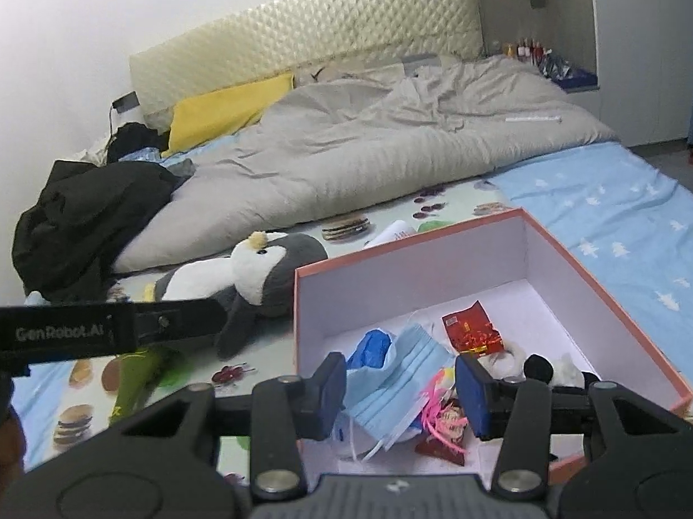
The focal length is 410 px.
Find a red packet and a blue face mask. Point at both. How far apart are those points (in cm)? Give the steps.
Red packet: pixel (471, 334), depth ~ 48.6 cm
Blue face mask: pixel (393, 370), depth ~ 42.3 cm
Difference in the image plane ~ 9.6 cm
Depth difference = 48.6 - 42.3 = 6.3 cm
Total distance = sqrt(difference in the image plane**2 + depth difference**2) = sqrt(9.6**2 + 6.3**2) = 11.5 cm
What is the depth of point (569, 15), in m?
1.659
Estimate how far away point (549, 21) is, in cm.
185.3
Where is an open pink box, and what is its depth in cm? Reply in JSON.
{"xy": [571, 292], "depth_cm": 44.1}
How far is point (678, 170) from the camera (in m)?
1.804
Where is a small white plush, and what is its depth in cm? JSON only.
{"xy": [560, 370], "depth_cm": 37.6}
